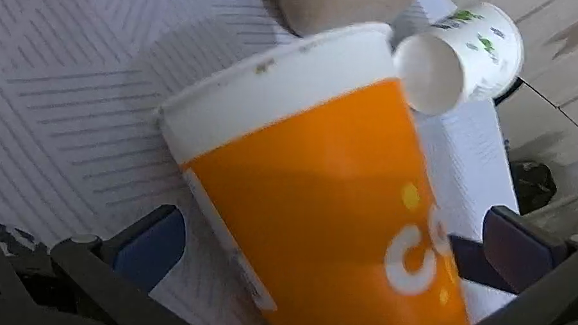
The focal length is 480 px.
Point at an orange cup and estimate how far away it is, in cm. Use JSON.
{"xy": [297, 152], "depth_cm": 12.3}
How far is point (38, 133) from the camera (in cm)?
13.3
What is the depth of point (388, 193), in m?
0.128
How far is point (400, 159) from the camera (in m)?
0.132
